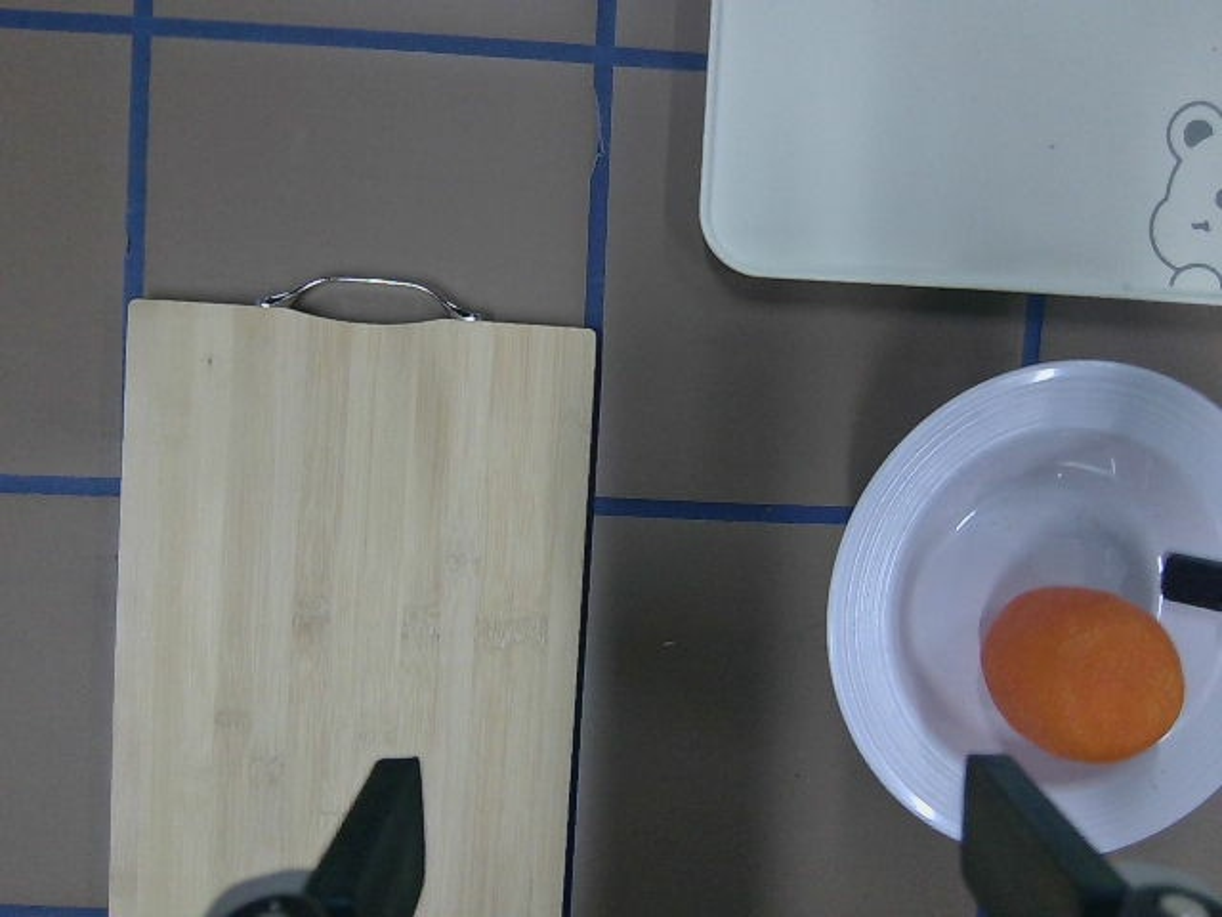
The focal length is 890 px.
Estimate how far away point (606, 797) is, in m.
0.491
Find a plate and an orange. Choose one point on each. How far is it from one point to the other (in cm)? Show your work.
Plate: pixel (1062, 472), depth ≈ 46.1 cm
Orange: pixel (1083, 673), depth ≈ 41.5 cm
Difference in the image plane ≈ 9.5 cm
Depth difference = 46.1 - 41.5 = 4.6 cm
Straight-line distance = √(difference in the image plane² + depth difference²) = √(9.5² + 4.6²) = 10.6 cm
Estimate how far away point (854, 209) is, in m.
0.474
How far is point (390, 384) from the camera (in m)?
0.470
